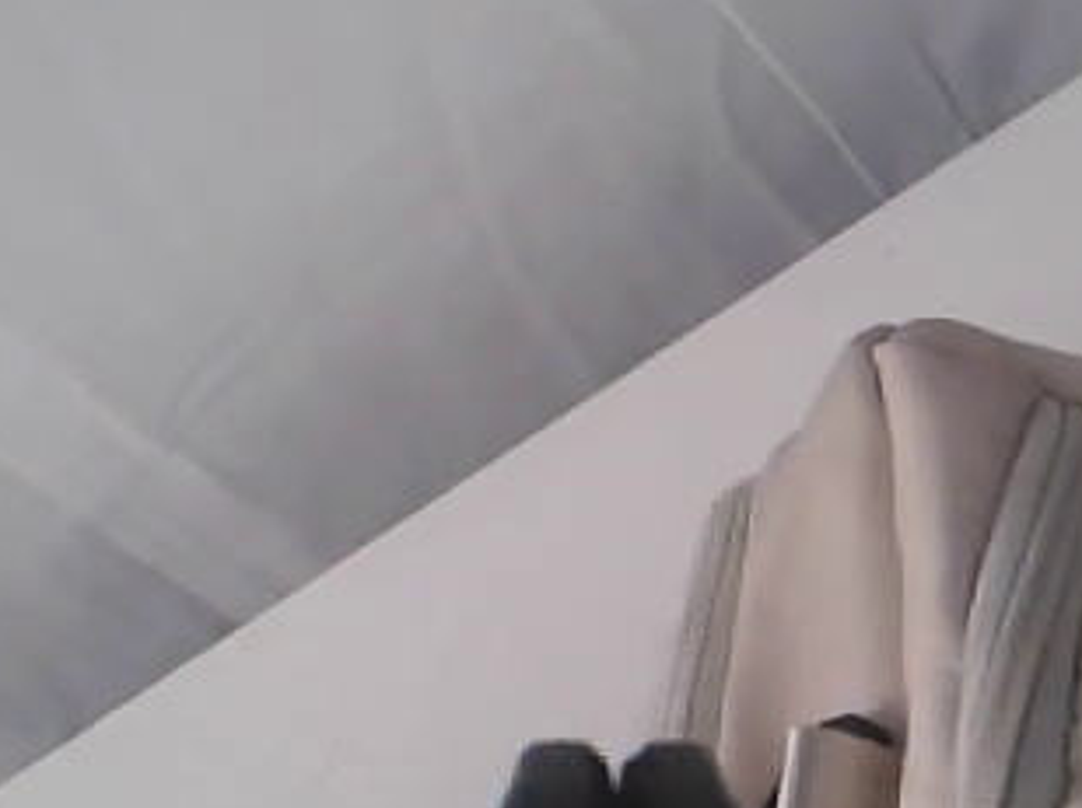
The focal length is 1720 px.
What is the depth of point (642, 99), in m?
0.702
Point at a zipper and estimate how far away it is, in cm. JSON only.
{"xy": [1055, 512], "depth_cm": 25.9}
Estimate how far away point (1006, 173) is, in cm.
65.1
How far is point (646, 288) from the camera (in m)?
0.760
